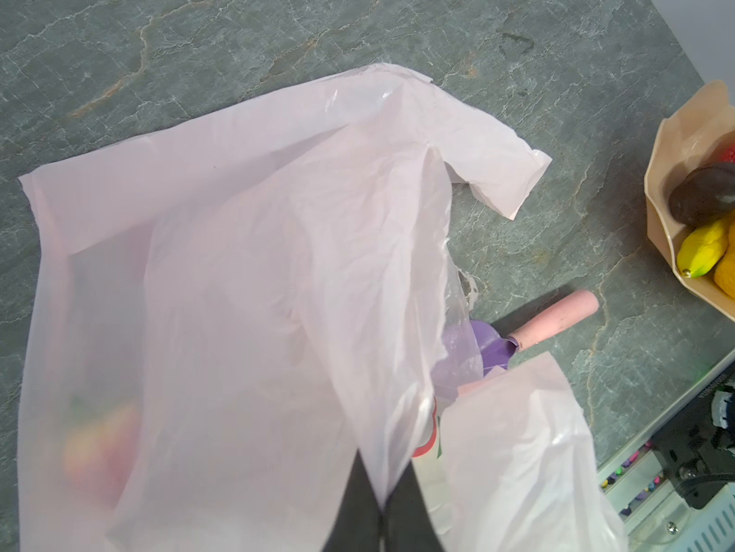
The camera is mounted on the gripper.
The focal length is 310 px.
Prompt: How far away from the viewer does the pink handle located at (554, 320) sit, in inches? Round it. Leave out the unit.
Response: 12

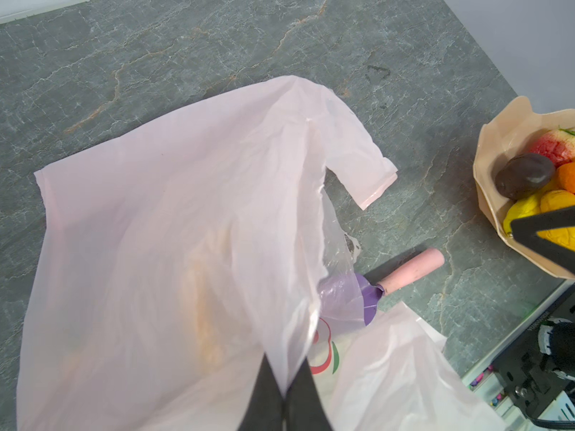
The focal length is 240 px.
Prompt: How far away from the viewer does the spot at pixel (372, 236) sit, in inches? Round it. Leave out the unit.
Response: 14

